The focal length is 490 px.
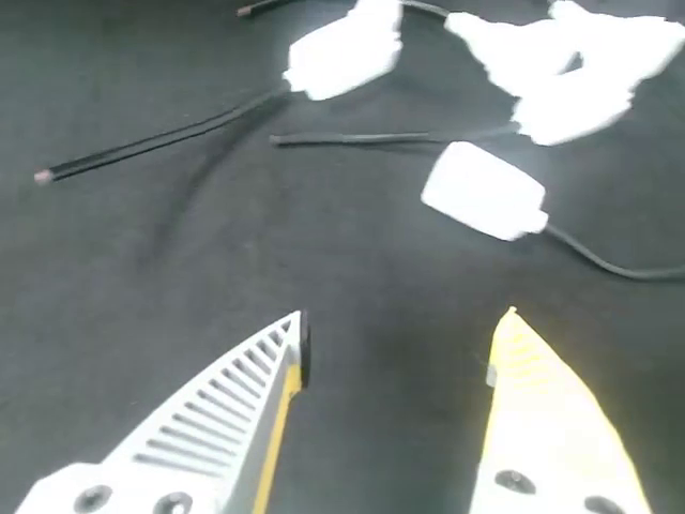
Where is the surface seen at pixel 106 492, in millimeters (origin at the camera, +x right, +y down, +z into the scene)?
(-33, 36, 72)

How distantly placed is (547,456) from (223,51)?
24.6 centimetres

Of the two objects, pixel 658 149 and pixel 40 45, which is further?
pixel 658 149

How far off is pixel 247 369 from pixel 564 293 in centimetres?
18.7

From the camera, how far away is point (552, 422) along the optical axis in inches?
3.27

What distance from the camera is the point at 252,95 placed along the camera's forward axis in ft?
0.827

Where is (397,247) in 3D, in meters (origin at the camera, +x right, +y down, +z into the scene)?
(0.032, -0.001, 0.234)

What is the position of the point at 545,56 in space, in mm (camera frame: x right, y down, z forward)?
(113, -102, 256)

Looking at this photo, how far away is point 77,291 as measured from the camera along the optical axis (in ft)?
0.683

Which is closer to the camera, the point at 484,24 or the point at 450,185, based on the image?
the point at 450,185

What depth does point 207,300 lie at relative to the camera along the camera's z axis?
214mm

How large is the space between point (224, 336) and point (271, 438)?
117 millimetres

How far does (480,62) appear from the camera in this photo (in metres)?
0.278

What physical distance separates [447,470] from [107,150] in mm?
210

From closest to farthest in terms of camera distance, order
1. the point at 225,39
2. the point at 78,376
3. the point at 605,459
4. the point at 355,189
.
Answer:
1. the point at 605,459
2. the point at 78,376
3. the point at 355,189
4. the point at 225,39

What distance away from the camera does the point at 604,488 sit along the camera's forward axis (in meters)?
0.070

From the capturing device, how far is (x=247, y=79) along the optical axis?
255 mm

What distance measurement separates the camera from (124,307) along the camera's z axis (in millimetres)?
208

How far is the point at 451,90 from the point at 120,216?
0.184 metres

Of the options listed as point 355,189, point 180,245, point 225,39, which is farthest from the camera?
point 225,39

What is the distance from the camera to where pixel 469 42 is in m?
0.269

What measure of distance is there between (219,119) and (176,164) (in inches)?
1.29
